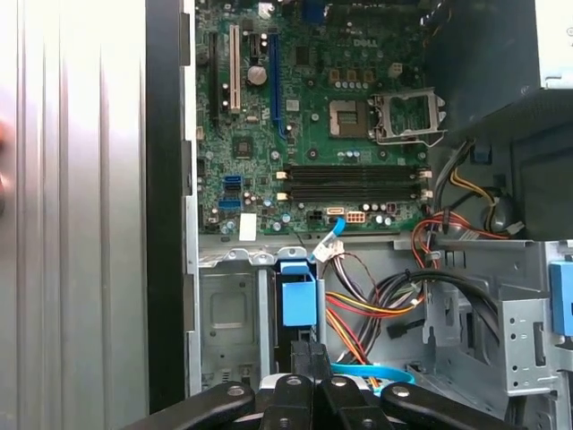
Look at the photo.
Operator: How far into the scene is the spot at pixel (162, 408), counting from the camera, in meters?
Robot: ~0.187 meters
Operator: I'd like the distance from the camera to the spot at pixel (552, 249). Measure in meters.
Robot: ~0.230 meters
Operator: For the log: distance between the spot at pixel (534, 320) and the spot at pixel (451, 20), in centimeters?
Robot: ~28.3 centimeters
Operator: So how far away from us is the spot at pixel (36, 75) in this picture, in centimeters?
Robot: ~35.4 centimeters
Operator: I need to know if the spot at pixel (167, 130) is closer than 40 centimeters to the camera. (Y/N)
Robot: Y
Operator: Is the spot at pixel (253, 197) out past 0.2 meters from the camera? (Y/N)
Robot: Y
